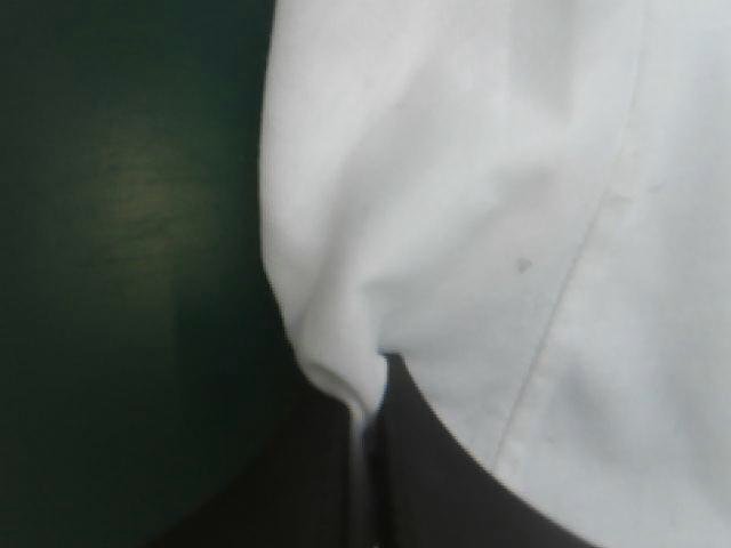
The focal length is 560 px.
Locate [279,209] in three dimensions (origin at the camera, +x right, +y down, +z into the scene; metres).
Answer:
(-0.016, -0.007, 0.110)

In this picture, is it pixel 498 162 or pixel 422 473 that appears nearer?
pixel 422 473

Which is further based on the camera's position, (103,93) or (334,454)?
(103,93)

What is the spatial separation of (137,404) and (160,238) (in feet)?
0.12

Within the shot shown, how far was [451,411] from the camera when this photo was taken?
0.413 ft

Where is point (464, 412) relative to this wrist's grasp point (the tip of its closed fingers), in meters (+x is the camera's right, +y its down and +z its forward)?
(0.022, 0.006, 0.007)

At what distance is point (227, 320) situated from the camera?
0.12 meters

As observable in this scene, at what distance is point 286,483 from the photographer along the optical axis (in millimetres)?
72

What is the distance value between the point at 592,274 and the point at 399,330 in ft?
0.15

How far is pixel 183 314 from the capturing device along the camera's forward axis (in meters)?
0.12

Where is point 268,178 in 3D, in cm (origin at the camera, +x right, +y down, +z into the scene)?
(-1.8, -1.3, 10.9)

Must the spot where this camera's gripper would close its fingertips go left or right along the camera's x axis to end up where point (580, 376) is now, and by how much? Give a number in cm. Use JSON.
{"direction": "right", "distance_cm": 4.8}

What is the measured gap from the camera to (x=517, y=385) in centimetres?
12.8

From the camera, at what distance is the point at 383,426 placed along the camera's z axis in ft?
0.29

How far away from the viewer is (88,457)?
127 millimetres

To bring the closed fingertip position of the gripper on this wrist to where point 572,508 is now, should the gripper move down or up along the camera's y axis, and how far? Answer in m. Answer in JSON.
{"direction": "down", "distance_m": 0.029}

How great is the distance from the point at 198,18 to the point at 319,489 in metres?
0.08

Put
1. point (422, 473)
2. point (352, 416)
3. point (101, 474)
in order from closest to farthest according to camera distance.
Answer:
point (422, 473) < point (352, 416) < point (101, 474)

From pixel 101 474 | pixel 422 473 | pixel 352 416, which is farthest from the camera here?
pixel 101 474

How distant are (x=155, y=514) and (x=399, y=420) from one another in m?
0.07

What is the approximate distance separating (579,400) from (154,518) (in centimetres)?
10.1

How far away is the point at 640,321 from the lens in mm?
129

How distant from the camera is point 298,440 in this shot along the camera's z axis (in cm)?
8.3

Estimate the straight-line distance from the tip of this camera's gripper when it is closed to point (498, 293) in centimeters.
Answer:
3.5

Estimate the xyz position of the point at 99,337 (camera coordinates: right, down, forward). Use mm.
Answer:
(-55, 19, 120)

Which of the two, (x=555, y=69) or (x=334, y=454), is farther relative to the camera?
(x=555, y=69)

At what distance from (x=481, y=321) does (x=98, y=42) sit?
0.09 m
